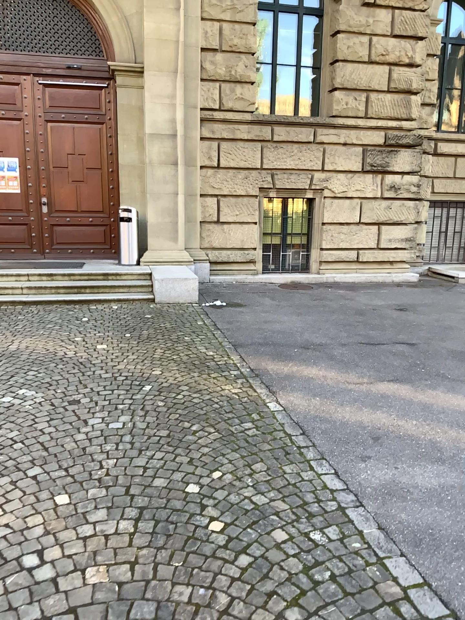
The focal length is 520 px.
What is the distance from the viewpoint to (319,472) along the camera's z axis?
315 cm

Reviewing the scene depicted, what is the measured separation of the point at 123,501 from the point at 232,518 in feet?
2.01

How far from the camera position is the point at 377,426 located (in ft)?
12.4

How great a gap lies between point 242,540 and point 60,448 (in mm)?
1468

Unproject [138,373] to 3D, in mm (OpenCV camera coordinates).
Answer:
(-861, 643, 4742)

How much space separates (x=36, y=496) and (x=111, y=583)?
0.85m

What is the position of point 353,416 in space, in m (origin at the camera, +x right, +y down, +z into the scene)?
(0.93, 0.87, 3.94)

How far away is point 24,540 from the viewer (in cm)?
250

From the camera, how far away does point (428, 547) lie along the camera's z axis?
249 cm

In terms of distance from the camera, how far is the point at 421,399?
168 inches

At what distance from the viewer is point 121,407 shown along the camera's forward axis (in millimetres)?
4031

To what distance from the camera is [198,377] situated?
4.66 metres

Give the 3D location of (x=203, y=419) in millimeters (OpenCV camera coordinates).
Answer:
(-211, 870, 3869)

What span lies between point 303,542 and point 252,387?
2.01m

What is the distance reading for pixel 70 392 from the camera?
427 cm

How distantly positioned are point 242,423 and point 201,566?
1514 millimetres

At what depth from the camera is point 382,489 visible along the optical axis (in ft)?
9.75
